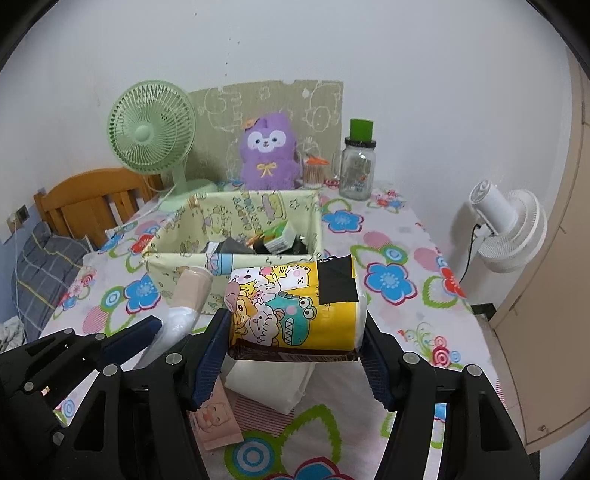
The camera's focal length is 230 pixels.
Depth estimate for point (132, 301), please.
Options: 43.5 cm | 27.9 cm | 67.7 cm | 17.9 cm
27.9 cm
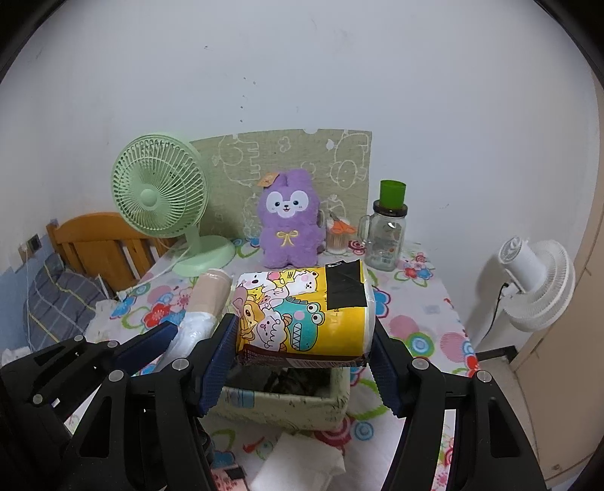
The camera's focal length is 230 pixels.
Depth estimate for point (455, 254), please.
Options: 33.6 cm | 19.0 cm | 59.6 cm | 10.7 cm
59.6 cm
